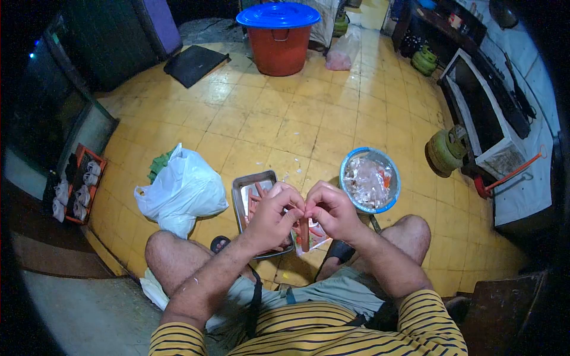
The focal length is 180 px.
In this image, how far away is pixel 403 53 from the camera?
3.916 feet

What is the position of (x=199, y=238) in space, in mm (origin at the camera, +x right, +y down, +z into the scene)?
(-386, 276, 730)

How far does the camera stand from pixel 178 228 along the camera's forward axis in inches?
25.33

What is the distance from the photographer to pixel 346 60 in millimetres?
1037

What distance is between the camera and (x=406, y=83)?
1.084 meters

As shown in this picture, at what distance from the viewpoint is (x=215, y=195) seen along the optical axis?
0.704 meters

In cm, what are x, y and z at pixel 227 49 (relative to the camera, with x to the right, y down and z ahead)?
(-47.2, -104.2, 118.8)

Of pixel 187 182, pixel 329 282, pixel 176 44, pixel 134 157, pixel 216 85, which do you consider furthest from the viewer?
pixel 176 44

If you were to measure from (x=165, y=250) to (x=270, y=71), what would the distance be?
1.108 metres

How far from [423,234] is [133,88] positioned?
83.09 inches

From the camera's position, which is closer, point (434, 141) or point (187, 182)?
point (187, 182)

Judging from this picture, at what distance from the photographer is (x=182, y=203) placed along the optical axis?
64.4cm

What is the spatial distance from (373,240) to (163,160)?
898 millimetres

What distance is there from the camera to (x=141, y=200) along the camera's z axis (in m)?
0.667

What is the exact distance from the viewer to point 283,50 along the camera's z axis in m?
0.841

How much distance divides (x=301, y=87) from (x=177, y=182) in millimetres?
884

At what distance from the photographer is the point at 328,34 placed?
3.188 feet

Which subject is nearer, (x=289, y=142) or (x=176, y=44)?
(x=289, y=142)

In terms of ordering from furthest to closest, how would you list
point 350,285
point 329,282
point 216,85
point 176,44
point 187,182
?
point 176,44 > point 216,85 > point 187,182 > point 329,282 > point 350,285

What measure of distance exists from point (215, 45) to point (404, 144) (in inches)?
65.12

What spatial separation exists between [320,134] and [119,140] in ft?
4.559

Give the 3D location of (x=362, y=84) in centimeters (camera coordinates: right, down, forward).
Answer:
(51.7, -62.5, 105.3)

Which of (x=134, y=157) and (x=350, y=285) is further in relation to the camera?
(x=134, y=157)
